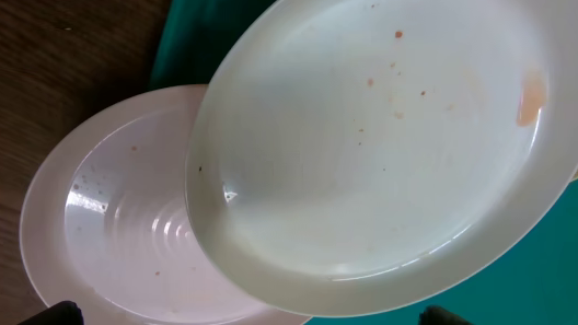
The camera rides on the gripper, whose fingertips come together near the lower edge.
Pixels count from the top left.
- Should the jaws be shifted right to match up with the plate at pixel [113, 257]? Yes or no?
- no
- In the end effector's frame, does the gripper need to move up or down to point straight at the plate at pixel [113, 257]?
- down
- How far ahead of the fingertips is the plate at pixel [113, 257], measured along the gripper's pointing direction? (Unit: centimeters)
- approx. 9.6 cm
